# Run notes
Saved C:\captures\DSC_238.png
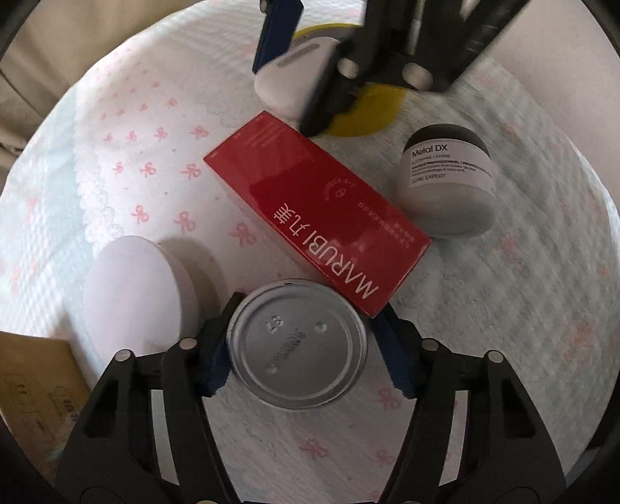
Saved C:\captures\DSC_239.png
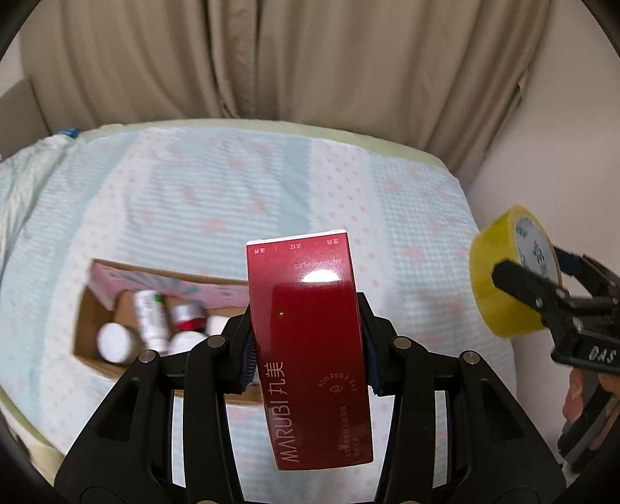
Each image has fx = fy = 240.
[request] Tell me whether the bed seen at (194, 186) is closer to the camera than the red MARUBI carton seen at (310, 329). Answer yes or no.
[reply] No.
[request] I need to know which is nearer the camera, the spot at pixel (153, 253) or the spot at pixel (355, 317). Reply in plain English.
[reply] Of the spot at pixel (153, 253) and the spot at pixel (355, 317), the camera is closer to the spot at pixel (355, 317).
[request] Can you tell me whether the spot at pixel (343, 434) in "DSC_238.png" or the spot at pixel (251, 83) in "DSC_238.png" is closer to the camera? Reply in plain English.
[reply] Of the spot at pixel (343, 434) in "DSC_238.png" and the spot at pixel (251, 83) in "DSC_238.png", nearest the camera position is the spot at pixel (343, 434) in "DSC_238.png".
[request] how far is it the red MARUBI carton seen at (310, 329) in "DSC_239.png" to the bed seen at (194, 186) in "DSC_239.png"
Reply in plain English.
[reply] The real-world distance between the red MARUBI carton seen at (310, 329) in "DSC_239.png" and the bed seen at (194, 186) in "DSC_239.png" is approximately 52.4 centimetres.
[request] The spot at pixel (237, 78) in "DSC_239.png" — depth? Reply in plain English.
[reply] From the lens, the spot at pixel (237, 78) in "DSC_239.png" is about 64.3 centimetres away.
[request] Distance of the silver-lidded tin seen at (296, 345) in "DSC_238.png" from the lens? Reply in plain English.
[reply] The silver-lidded tin seen at (296, 345) in "DSC_238.png" appears at a camera distance of 8.4 centimetres.
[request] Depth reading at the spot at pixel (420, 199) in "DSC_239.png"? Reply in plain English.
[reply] The spot at pixel (420, 199) in "DSC_239.png" lies at roughly 59.6 centimetres from the camera.
